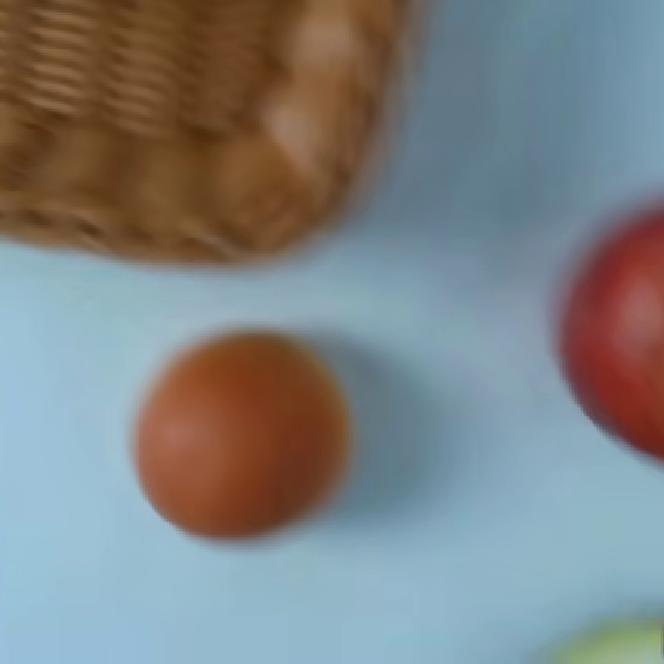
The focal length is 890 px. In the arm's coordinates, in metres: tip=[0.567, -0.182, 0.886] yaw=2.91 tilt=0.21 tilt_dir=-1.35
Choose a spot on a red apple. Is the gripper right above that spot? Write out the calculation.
Red apple: at (661, 324)
Where the gripper would land: (348, 303)
Error right in the picture ≈ 0.075 m
Error up in the picture ≈ 0.008 m (measured in the arm's xy plane; from this camera angle, the point appears below the landing spot)
Picture right, in the arm's axes = (cos(yaw), sin(yaw)) = (cos(2.91), sin(2.91)) = (-0.973, 0.230)
Picture up, in the arm's axes = (-sin(yaw), cos(yaw)) = (-0.230, -0.973)
Move = error right · picture right + error up · picture up = 0.075 · (-0.973, 0.230) + 0.008 · (-0.230, -0.973) = (-0.075, 0.009) m
Target = tip + move = (0.567, -0.182) + (-0.075, 0.009) = (0.492, -0.173) m
Length of the move = √((-0.075)² + 0.009²) = 0.076 m
Lined up (within 0.02 m)? 0.076 ≥ 0.02, so no
